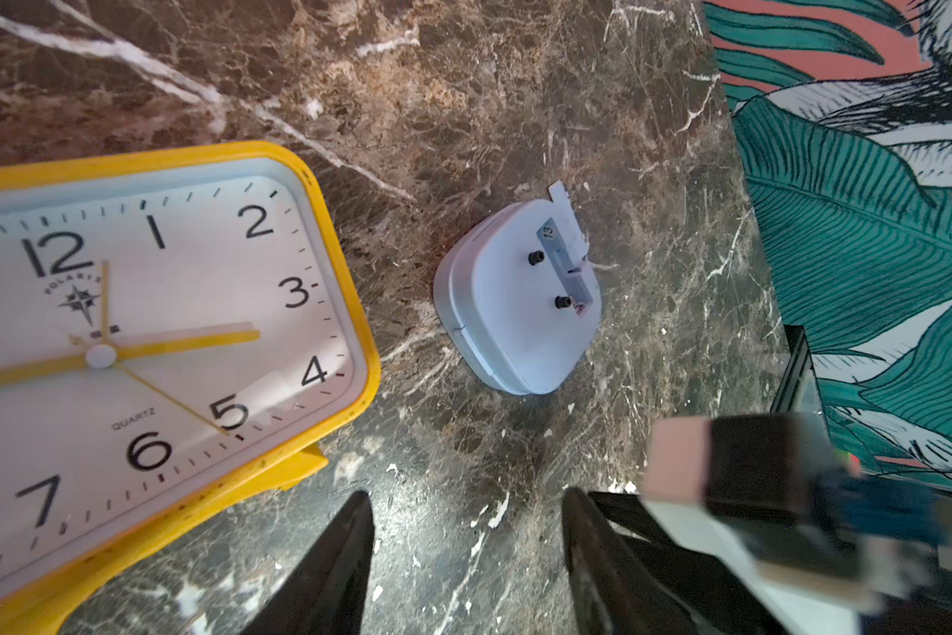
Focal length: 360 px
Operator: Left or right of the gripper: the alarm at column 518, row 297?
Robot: right
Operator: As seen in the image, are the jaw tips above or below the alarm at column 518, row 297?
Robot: below
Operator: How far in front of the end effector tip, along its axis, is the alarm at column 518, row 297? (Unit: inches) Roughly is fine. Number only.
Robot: 4
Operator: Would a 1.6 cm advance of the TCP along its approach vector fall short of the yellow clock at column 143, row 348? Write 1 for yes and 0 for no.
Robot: 1
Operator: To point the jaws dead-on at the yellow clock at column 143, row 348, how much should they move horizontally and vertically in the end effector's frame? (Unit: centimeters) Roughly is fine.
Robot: 10 left; 3 up
